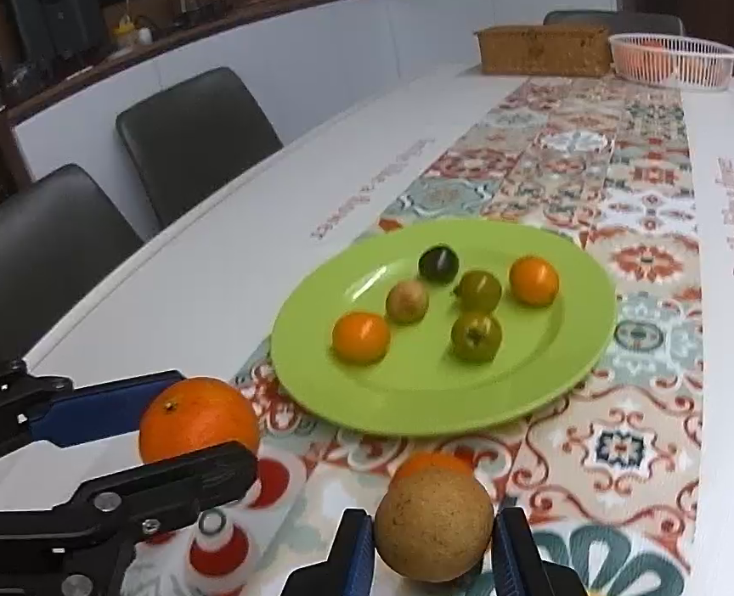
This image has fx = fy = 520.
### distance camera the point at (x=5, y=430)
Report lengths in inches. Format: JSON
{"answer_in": 5}

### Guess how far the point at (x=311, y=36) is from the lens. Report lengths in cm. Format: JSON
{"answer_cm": 153}

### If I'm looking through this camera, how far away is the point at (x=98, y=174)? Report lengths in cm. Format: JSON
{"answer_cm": 100}

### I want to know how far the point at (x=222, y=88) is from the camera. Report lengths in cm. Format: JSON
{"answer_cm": 118}

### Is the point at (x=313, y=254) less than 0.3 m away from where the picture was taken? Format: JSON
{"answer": false}

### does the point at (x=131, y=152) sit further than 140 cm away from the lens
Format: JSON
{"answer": false}

